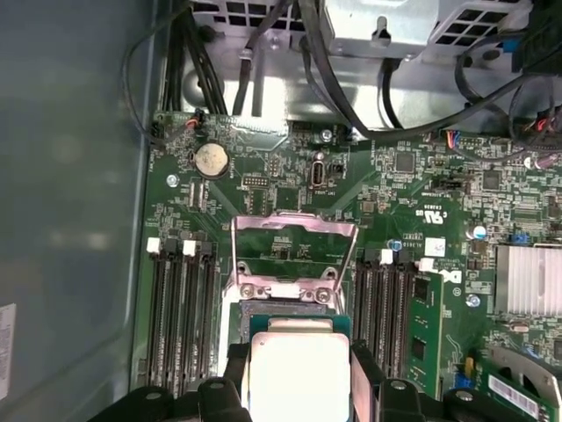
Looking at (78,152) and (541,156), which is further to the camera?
(541,156)

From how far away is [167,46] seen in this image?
23.5 cm

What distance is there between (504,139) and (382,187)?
89 mm

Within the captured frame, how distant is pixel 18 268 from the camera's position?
0.111 m

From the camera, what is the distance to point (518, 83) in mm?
207

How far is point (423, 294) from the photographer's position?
0.200 meters

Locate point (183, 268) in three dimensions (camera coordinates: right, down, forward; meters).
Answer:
(-0.058, 0.033, 0.212)

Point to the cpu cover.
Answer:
[294,222]

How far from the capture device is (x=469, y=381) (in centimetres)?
20.7

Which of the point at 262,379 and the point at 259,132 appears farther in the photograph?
the point at 259,132

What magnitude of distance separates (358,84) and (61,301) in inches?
8.47

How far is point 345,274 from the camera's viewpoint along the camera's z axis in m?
0.218

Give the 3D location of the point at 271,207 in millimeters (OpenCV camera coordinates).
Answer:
(-5, -5, 219)

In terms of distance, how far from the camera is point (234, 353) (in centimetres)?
14.0

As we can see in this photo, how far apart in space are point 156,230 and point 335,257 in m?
0.112

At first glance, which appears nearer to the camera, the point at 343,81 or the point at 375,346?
the point at 375,346

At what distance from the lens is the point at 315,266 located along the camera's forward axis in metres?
0.218

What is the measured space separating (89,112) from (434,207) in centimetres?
19.9
